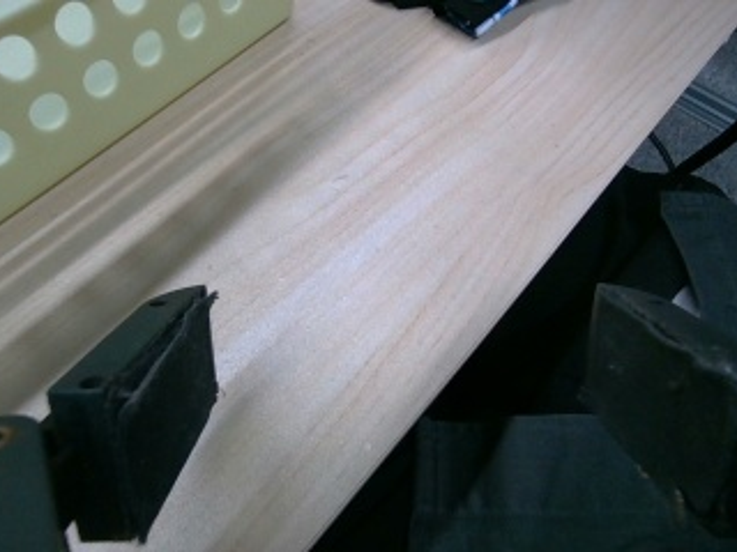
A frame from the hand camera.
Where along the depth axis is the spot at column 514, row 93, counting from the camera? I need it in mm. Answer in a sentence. The distance from the camera to the spot at column 514, row 93 is 166 mm.
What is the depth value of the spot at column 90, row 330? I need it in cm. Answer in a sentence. Along the camera's viewing axis, the spot at column 90, row 330 is 11.7 cm out.
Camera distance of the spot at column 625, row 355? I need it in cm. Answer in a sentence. The z-distance from the camera to the spot at column 625, row 355 is 8.3 cm.
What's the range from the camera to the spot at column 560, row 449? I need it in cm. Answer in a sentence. The z-distance from the camera to the spot at column 560, row 449 is 19.8 cm.
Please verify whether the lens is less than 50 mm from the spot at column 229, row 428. no
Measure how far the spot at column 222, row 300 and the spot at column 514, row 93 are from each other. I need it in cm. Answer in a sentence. distance from the spot at column 222, row 300 to the spot at column 514, row 93 is roughly 11.6 cm
